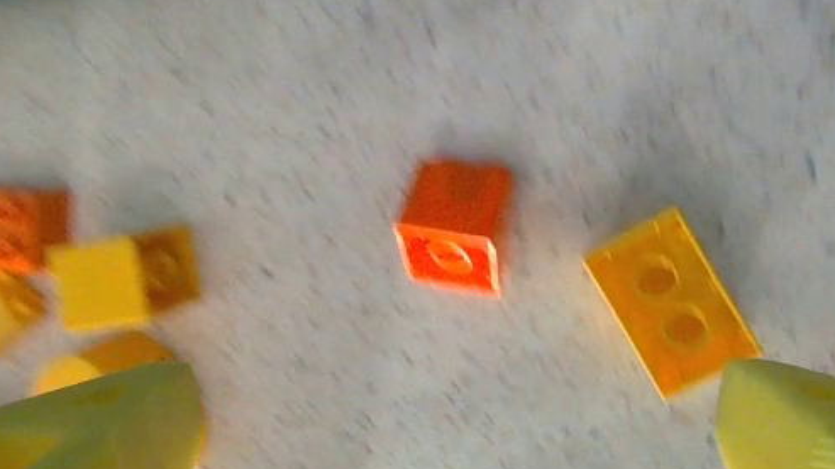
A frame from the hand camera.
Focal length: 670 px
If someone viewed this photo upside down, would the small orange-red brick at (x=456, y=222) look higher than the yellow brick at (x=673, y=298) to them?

No

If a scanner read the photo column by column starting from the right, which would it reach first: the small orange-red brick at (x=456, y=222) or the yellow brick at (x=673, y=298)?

The yellow brick

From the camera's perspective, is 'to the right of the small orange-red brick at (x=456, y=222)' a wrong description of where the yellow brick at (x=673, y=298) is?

No

